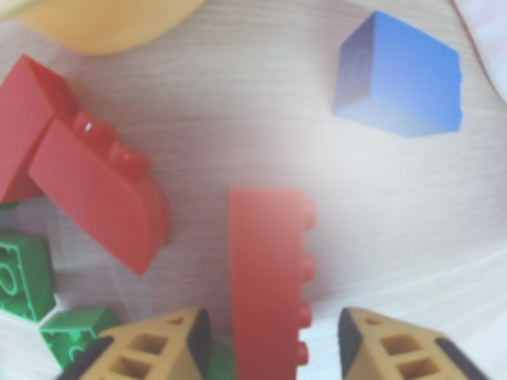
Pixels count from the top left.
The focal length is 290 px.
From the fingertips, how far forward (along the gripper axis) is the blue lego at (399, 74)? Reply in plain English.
The blue lego at (399, 74): 2.3cm.
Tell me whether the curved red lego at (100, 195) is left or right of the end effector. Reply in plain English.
Confirmed: left.
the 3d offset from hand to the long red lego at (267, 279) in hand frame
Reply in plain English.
Approximately 0.4cm left, 2.9cm up and 0.7cm back.
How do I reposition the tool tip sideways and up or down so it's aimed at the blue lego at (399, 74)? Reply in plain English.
It needs 3.6cm right and 7.9cm up.
